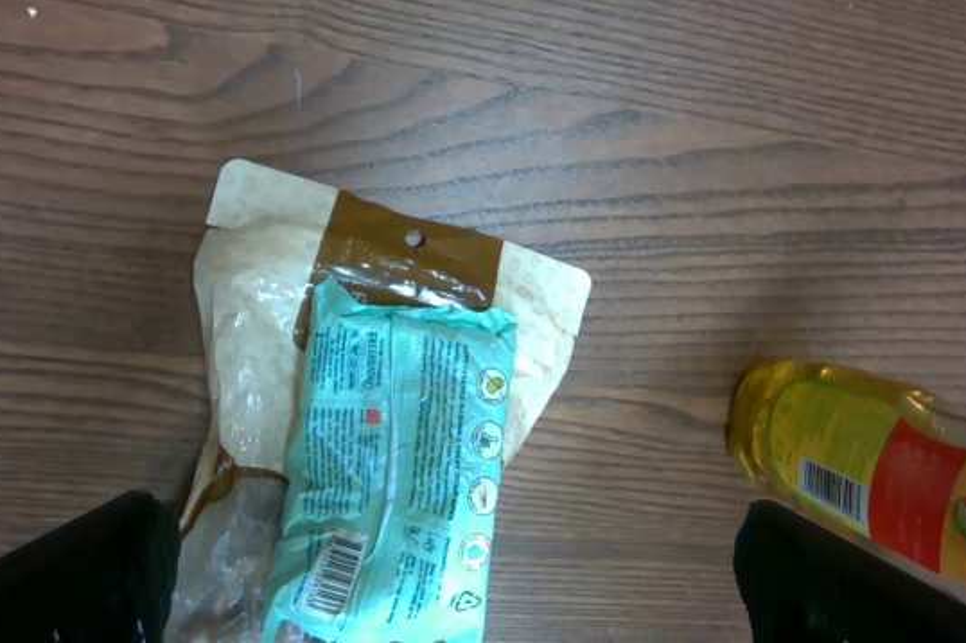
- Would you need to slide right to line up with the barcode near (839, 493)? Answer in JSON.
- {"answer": true}
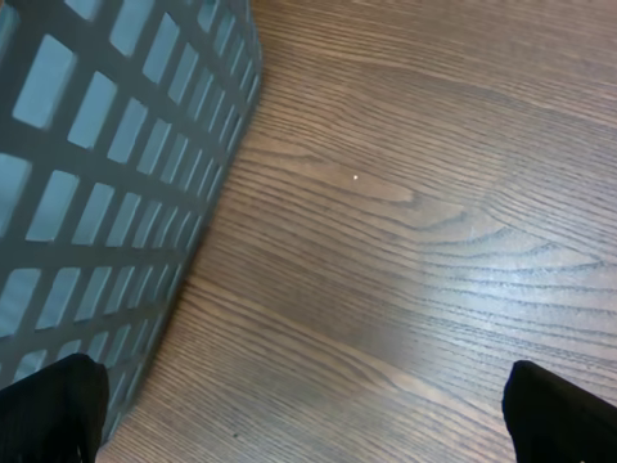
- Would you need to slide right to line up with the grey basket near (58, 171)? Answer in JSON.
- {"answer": false}
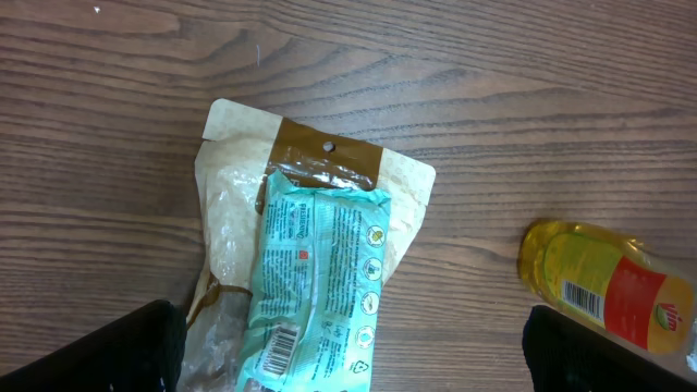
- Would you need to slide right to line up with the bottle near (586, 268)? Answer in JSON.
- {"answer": true}
